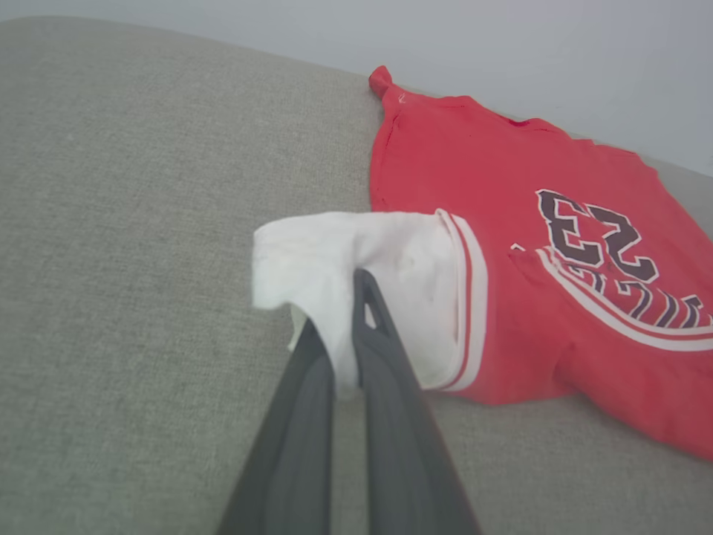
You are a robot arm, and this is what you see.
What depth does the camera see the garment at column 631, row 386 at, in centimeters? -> about 18.9cm
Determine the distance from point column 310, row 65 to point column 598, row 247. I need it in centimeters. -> about 34.8cm
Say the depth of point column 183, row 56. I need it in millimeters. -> about 336mm
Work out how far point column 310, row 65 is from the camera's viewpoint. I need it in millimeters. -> about 405mm
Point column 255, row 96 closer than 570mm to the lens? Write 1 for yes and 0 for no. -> 1
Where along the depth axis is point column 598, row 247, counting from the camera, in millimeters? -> about 271mm
